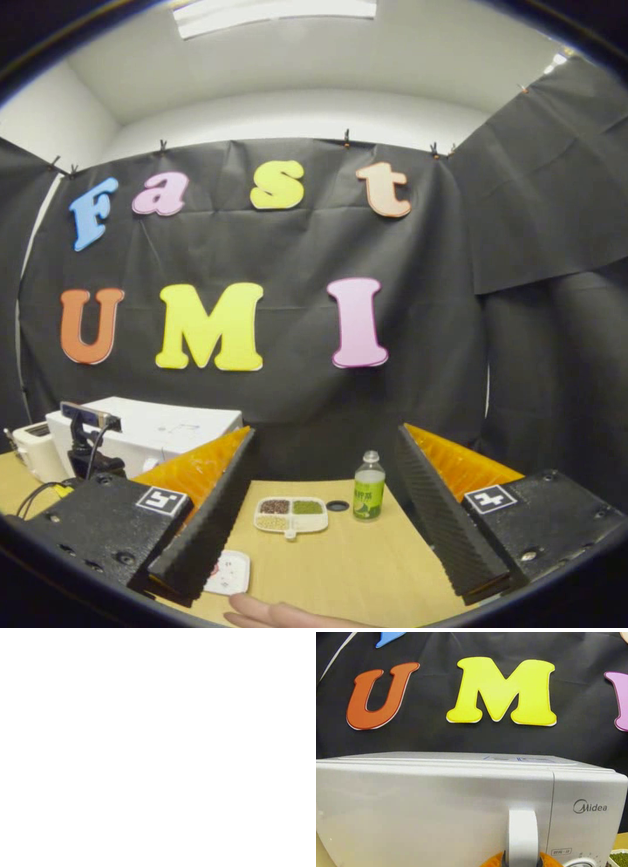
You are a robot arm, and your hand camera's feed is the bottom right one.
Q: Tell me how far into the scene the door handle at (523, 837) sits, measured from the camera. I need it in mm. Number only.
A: 95
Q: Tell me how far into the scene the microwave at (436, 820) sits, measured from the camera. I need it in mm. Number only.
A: 123
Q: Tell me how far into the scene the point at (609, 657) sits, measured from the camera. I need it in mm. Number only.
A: 483
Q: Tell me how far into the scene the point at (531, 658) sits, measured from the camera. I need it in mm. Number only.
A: 544
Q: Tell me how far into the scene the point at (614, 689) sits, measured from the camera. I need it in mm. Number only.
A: 458
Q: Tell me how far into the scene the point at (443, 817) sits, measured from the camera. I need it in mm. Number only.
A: 122
